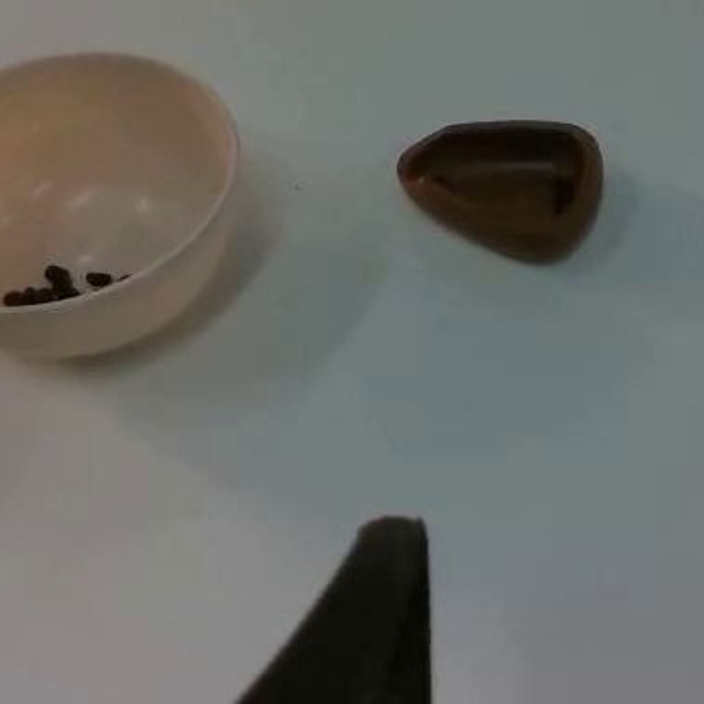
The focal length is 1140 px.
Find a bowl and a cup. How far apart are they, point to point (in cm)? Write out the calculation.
Bowl: pixel (64, 197), depth ≈ 51.9 cm
Cup: pixel (504, 186), depth ≈ 52.5 cm
Offset in the image plane ≈ 19.9 cm
Depth offset = 52.5 - 51.9 = 0.6 cm
Total distance = √(offset in the image plane² + depth offset²) = √(19.9² + 0.6²) = 19.9 cm
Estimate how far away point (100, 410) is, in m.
0.463
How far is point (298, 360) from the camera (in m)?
0.476
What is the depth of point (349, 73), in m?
0.596
